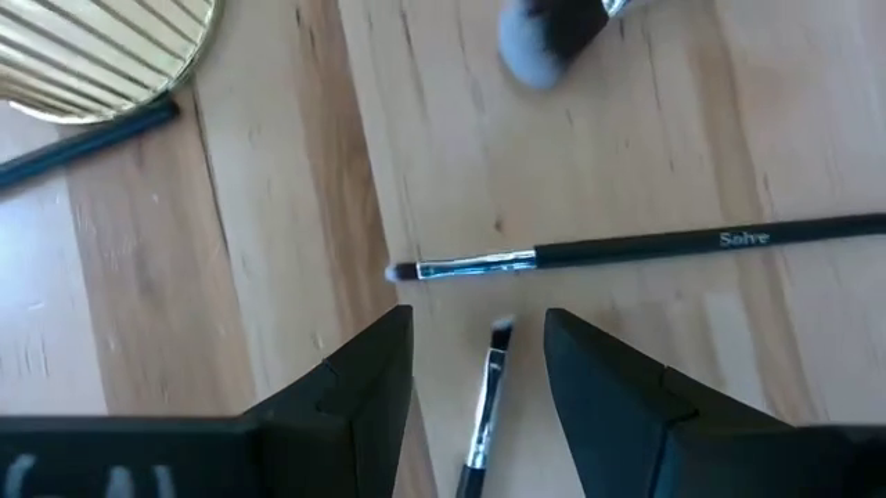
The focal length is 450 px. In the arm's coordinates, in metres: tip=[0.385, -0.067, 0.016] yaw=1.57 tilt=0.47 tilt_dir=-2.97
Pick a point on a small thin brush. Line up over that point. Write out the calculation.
Small thin brush: at (483, 401)
Where the gripper would land: (487, 330)
Error right in the picture: about -0.001 m
Error up in the picture: about -0.018 m
Picture right, in the arm's axes = (cos(yaw), sin(yaw)) = (cos(1.57), sin(1.57)) = (0.001, 1.000)
Picture up, in the arm's axes = (-sin(yaw), cos(yaw)) = (-1.000, 0.001)
Move = error right * picture right + error up * picture up = -0.001 * (0.001, 1.000) + (-0.018) * (-1.000, 0.001) = (0.018, -0.001) m
Target = tip + move = (0.385, -0.067) + (0.018, -0.001) = (0.403, -0.068) m
Distance to move = sqrt(0.018^2 + (-0.001)^2) = 0.018 m
Lined up before moving (within 0.02 m)? 0.018 < 0.02, so yes
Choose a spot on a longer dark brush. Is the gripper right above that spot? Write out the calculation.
Longer dark brush: at (637, 249)
Where the gripper would land: (487, 330)
Error right in the picture: about 0.037 m
Error up in the picture: about 0.020 m
Picture right, in the arm's axes = (cos(yaw), sin(yaw)) = (cos(1.57), sin(1.57)) = (0.001, 1.000)
Picture up, in the arm's axes = (-sin(yaw), cos(yaw)) = (-1.000, 0.001)
Move = error right * picture right + error up * picture up = 0.037 * (0.001, 1.000) + 0.020 * (-1.000, 0.001) = (-0.020, 0.037) m
Target = tip + move = (0.385, -0.067) + (-0.020, 0.037) = (0.365, -0.030) m
Distance to move = sqrt((-0.020)^2 + 0.037^2) = 0.042 m
Lined up (within 0.02 m)? 0.042 >= 0.02, so no
